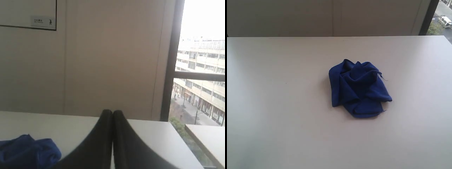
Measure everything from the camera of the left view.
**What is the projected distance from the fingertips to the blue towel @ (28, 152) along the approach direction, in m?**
Something like 0.204 m.

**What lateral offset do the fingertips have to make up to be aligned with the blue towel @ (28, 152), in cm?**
18.2 cm left.

